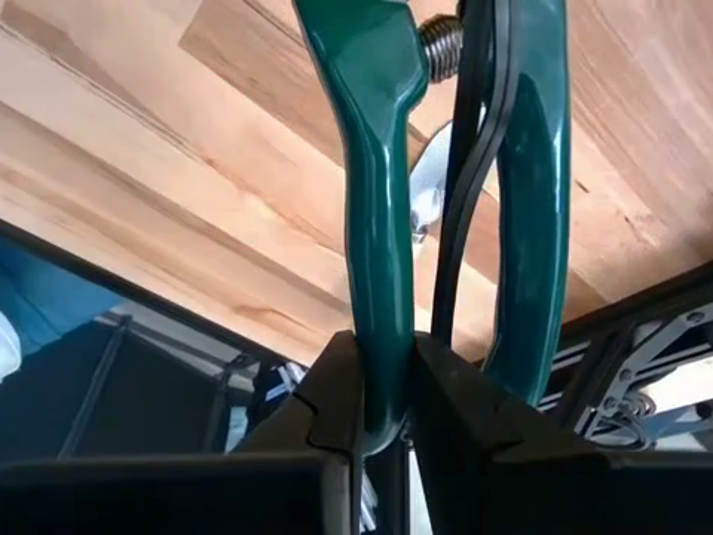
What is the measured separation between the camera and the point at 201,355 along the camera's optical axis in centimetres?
211.1

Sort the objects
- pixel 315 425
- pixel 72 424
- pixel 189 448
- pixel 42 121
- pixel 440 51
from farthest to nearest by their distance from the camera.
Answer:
1. pixel 189 448
2. pixel 72 424
3. pixel 42 121
4. pixel 440 51
5. pixel 315 425

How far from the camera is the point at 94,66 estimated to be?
21.8cm

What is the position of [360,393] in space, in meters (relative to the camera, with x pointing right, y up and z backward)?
(0.001, -0.020, -0.076)

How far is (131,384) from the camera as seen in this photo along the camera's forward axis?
73.94 inches

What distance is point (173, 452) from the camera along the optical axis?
1.91m

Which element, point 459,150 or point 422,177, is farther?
point 422,177

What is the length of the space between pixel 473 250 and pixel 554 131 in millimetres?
210

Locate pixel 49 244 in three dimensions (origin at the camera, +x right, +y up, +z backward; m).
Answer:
(-0.206, 0.015, -0.316)

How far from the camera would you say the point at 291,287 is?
33.5cm

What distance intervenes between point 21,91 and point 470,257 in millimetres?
260

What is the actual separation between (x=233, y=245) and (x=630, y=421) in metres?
0.35

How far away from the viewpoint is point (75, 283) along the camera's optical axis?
589 mm

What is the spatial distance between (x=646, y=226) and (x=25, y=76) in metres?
0.34

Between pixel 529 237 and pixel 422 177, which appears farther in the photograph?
pixel 422 177

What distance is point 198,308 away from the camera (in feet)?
1.19

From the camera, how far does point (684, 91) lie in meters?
0.21
